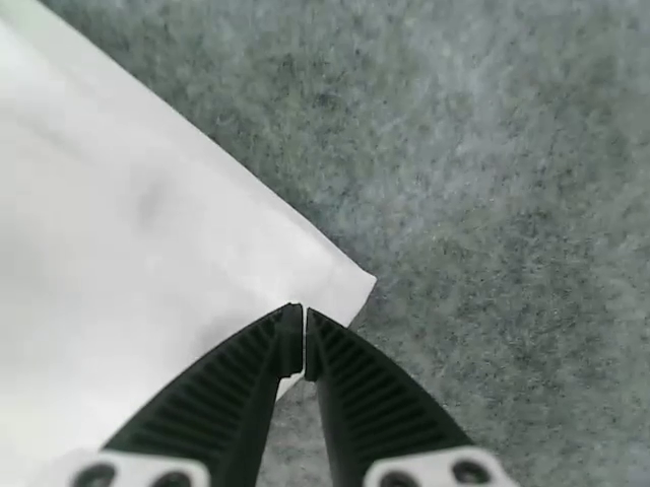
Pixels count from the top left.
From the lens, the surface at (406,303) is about 15.2 cm away.
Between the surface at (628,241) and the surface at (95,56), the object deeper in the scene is the surface at (628,241).
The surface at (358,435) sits 8.6 cm from the camera.
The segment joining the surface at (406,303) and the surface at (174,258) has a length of 7.6 cm.
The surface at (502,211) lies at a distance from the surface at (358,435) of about 9.3 cm.
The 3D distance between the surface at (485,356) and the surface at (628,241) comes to 6.2 cm.
